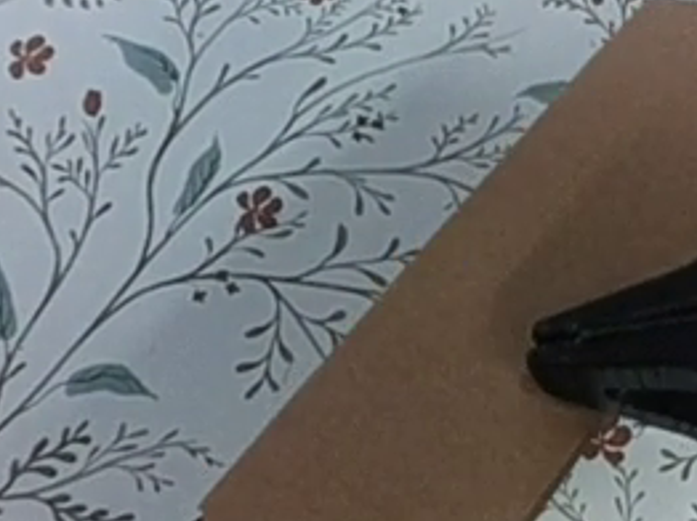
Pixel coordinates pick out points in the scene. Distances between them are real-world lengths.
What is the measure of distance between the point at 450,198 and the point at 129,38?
123mm

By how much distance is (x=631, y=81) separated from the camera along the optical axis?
208 mm

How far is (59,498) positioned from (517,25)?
22.8 cm

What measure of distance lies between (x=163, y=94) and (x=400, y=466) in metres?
0.173

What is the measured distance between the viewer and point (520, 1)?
12.99 inches

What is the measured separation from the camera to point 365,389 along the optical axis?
0.586 ft

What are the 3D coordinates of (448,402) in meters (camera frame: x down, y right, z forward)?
(0.028, 0.019, 0.174)

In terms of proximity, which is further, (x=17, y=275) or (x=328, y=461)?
(x=17, y=275)

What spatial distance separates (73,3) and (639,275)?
220 mm

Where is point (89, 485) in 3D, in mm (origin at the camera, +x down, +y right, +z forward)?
(65, -76, 252)

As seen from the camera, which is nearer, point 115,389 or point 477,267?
point 477,267

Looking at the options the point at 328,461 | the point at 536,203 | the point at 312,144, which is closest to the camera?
the point at 328,461

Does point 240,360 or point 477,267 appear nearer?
point 477,267

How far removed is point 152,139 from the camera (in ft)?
0.950

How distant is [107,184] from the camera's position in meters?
0.282

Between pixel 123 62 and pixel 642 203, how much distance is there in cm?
18.6

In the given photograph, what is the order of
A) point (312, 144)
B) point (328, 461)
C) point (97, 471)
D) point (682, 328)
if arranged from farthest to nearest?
point (312, 144) > point (97, 471) > point (328, 461) > point (682, 328)

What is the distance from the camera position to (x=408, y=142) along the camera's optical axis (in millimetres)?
303

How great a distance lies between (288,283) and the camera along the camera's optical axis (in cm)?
28.1

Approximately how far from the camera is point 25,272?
26.9 cm

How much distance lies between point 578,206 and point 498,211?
0.69 inches

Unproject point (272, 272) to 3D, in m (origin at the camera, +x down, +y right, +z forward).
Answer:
(0.004, -0.023, 0.281)

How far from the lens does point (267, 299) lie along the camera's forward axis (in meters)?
0.278
